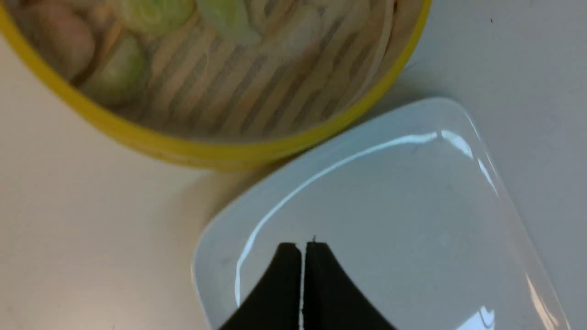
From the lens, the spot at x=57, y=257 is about 10 inches away.
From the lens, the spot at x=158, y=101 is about 10 inches away.
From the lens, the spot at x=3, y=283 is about 10 inches away.
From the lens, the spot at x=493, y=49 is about 14 inches away.
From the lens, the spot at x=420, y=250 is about 13 inches away.
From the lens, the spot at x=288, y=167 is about 11 inches away.
